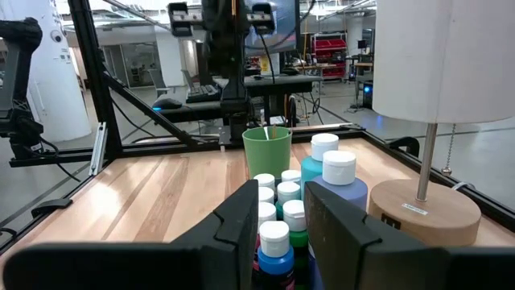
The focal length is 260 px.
Along where the gripper points, the separation between its tips and the paint bottle located at (276, 234) is 3.4in.
On the wrist cam picture, the paint bottle located at (276, 234) is away from where the fingers aim, vertically, by 3.7in down.
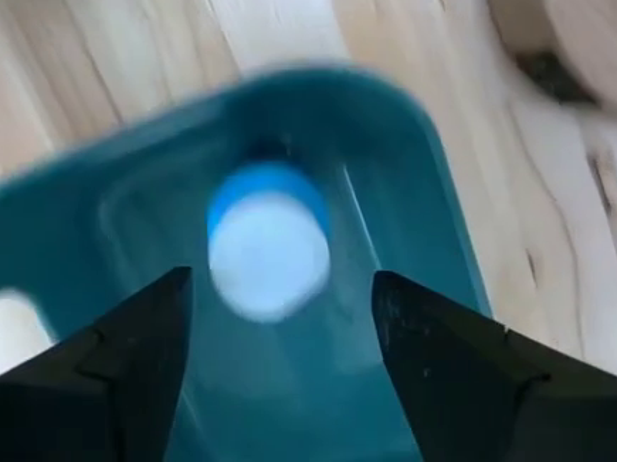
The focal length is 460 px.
Along where the gripper points, the separation between its tips and the blue bin located at (71, 235) is 3.1in.
